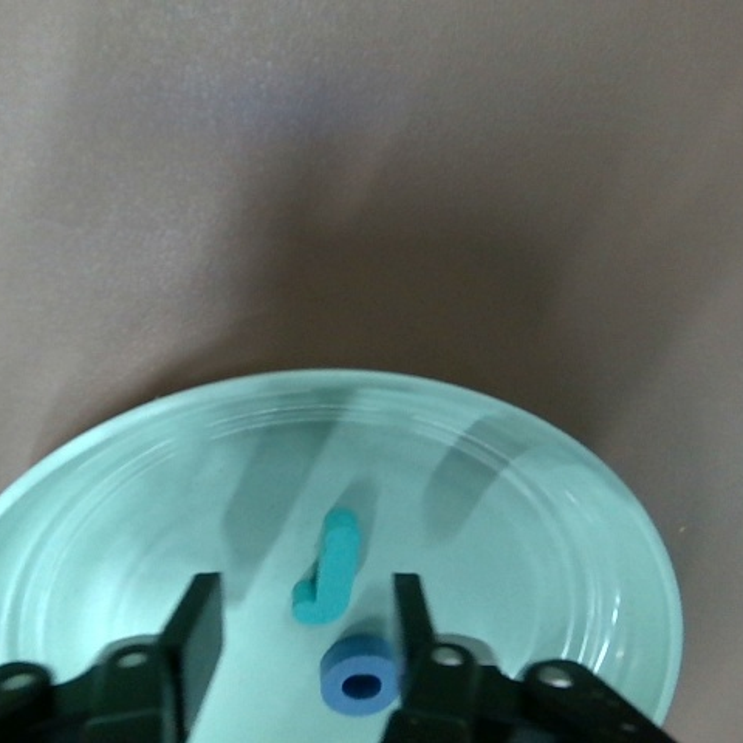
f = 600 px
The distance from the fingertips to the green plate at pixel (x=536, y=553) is 6.5 centimetres.
